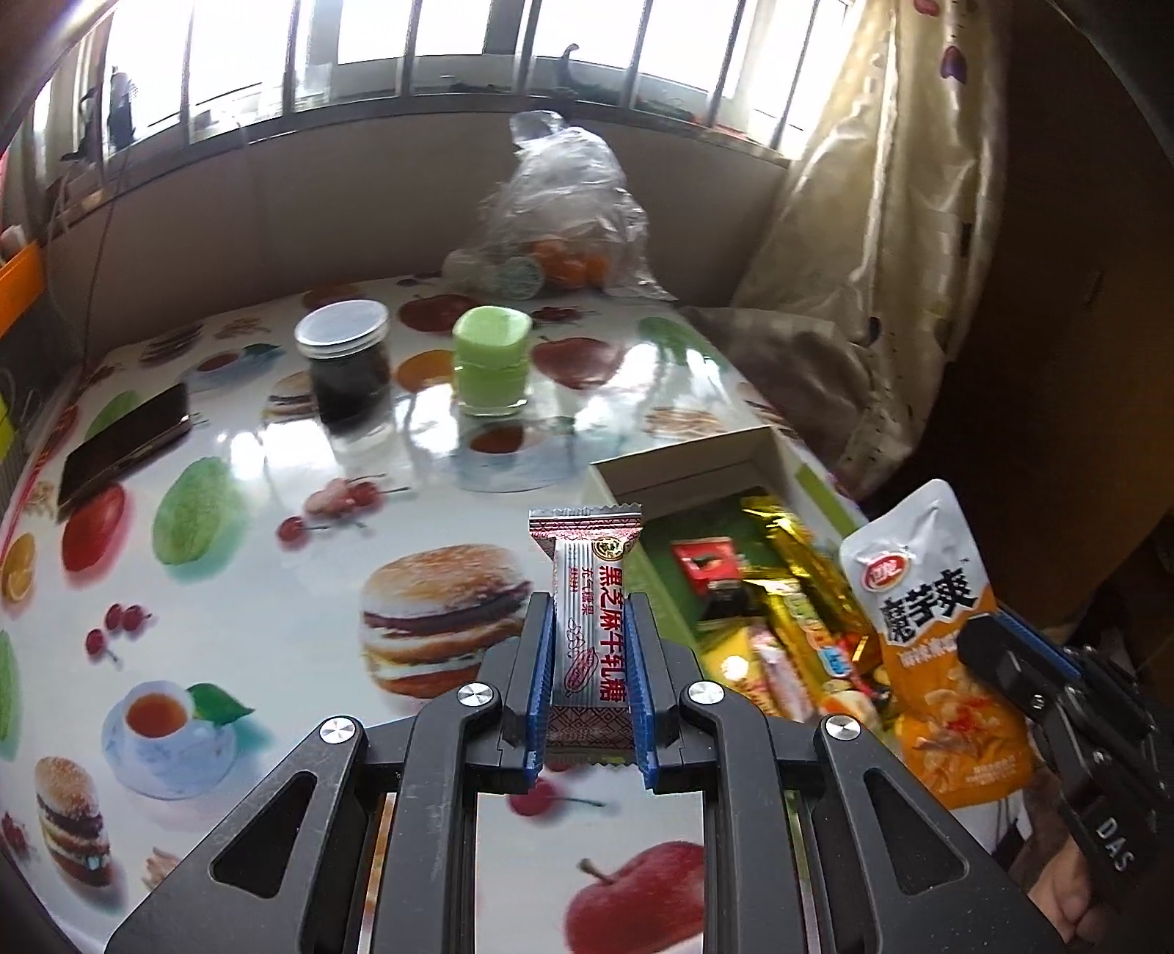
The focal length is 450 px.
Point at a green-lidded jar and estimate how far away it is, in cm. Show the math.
Position in the image: (491, 359)
Endpoints: (453, 359), (529, 363)
Size in pixels = √((529 - 453)² + (363 - 359)²) = 76 px
Physical size ≈ 5.1 cm
Depth = focal length × physical size / size in pixels = 450 × 5.1 / 76 = 30.2 cm
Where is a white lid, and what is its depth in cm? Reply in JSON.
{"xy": [340, 329], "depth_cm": 26.5}
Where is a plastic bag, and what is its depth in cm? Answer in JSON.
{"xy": [564, 227], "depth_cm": 38.5}
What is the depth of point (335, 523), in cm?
23.5
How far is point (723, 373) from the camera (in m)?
0.399
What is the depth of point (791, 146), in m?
0.510
